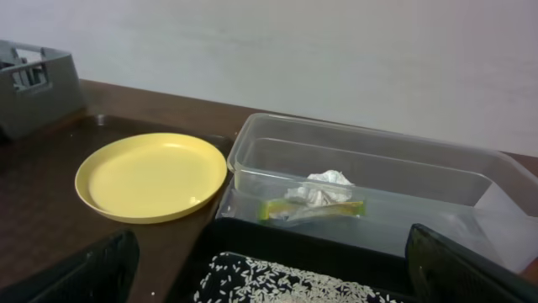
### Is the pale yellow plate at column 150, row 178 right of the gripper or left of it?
left

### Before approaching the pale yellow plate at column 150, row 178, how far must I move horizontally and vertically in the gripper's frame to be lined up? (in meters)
0.159 m to the left, 0.115 m down

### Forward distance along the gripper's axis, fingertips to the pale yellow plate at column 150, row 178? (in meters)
~0.246 m

